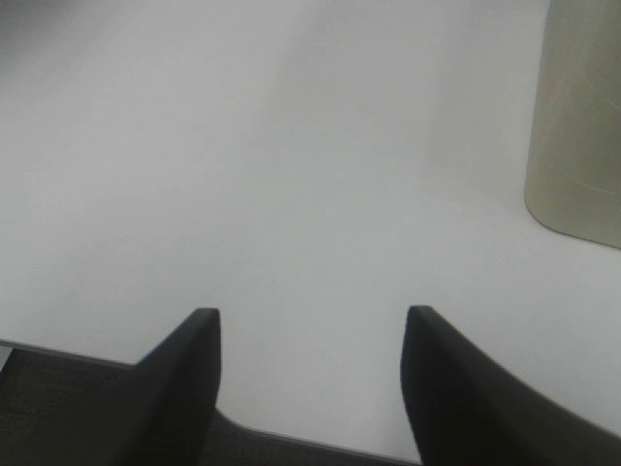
* **gripper centering move for the beige container at x=576, y=116:** right by 16.8 cm / up by 2.2 cm
* **the beige container at x=576, y=116 distance from lens:** 30.1 cm
